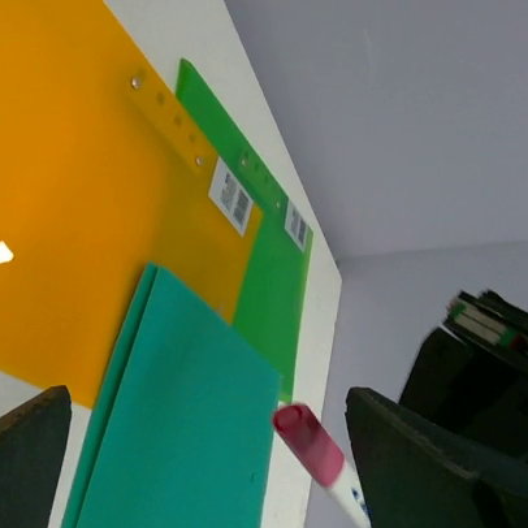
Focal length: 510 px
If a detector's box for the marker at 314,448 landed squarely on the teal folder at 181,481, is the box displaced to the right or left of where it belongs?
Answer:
left
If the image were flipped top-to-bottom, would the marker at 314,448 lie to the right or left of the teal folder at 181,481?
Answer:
right
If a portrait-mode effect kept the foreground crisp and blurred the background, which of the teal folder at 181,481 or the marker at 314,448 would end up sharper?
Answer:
the marker
